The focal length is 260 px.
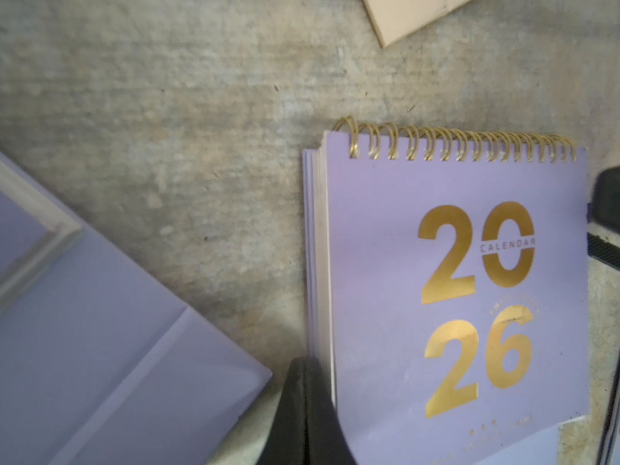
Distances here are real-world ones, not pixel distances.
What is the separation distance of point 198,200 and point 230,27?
0.054 meters

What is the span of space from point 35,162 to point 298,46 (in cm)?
8.7

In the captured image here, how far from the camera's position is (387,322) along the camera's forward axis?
97 mm

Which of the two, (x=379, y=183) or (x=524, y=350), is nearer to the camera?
(x=379, y=183)

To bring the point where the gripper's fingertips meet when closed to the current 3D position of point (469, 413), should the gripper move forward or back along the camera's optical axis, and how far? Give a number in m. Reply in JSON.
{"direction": "forward", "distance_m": 0.019}

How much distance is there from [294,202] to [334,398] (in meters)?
0.066

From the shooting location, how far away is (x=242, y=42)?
0.086 m

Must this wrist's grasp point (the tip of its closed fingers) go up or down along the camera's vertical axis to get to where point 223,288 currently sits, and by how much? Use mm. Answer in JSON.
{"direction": "up", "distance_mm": 31}

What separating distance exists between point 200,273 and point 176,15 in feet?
0.250

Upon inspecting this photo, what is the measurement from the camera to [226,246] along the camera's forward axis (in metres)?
0.089

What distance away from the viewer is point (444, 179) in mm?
104

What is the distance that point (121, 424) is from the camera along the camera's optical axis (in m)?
0.078

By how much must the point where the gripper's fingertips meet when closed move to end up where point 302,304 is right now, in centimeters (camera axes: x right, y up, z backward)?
(-0.2, 2.3, -0.4)

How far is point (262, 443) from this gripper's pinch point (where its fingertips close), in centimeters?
3.1

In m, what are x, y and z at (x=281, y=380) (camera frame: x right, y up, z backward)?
(-0.011, -0.053, -0.100)

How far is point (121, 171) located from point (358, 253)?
0.078 meters

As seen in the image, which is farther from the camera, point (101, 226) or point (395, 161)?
point (395, 161)

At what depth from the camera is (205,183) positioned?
0.085 metres

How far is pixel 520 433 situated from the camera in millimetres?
127

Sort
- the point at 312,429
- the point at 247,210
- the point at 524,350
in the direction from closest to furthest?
the point at 312,429, the point at 247,210, the point at 524,350

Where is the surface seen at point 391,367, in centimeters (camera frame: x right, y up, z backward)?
(3.1, -4.7, -9.9)

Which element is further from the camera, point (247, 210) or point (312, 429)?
point (247, 210)

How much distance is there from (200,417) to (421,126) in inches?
5.31

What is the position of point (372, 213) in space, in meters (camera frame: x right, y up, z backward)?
(0.022, 0.007, -0.093)

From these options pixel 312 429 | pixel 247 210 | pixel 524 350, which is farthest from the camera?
pixel 524 350

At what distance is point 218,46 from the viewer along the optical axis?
83 mm

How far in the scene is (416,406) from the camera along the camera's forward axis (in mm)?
104
